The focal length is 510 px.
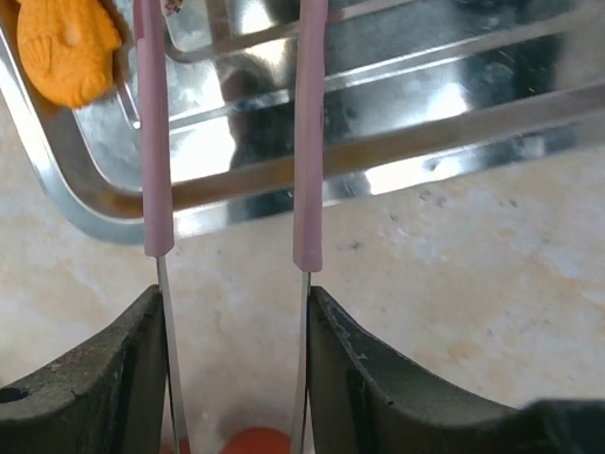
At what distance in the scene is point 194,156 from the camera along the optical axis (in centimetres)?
20.3

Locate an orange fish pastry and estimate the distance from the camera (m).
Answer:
(63, 24), 0.169 m

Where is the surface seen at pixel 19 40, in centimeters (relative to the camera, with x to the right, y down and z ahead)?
(-10.0, -6.6, 17.0)

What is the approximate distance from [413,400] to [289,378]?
0.178m

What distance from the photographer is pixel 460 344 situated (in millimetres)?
235

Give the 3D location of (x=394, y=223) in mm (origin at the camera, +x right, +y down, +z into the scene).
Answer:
(37, -1, 214)

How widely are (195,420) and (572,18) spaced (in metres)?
0.238

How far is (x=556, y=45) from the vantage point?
18.7 cm

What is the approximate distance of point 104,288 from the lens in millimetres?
227

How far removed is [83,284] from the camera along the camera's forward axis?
0.227 metres

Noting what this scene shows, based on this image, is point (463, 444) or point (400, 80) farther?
point (400, 80)

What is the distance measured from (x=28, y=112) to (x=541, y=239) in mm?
211

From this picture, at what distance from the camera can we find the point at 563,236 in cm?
21.5

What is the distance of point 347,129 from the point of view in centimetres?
19.8

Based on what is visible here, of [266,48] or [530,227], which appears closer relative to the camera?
[266,48]

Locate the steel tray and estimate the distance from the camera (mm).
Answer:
[483, 134], 193 mm

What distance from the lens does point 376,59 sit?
0.620 feet

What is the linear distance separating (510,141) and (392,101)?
4.5 cm

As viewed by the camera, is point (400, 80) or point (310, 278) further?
point (310, 278)
